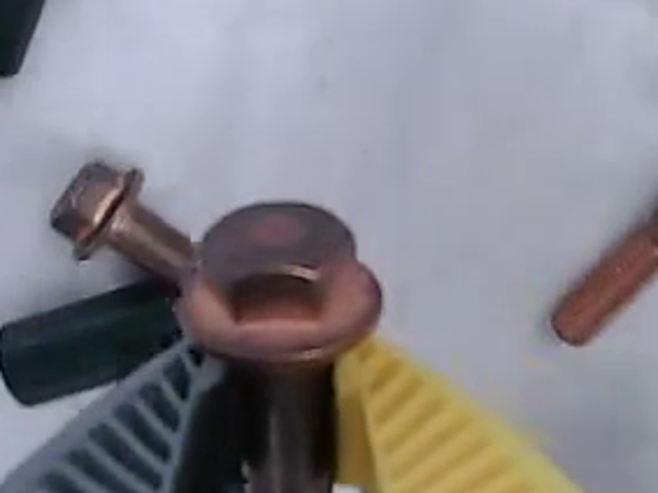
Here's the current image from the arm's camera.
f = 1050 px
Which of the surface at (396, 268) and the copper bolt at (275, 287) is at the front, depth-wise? copper bolt at (275, 287)
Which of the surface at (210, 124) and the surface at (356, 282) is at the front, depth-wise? surface at (356, 282)
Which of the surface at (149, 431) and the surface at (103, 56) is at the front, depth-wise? surface at (149, 431)
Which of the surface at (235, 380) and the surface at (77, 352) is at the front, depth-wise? surface at (235, 380)
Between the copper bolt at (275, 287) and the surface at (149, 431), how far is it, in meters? 0.020
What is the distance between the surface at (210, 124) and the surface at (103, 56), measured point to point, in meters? 0.023
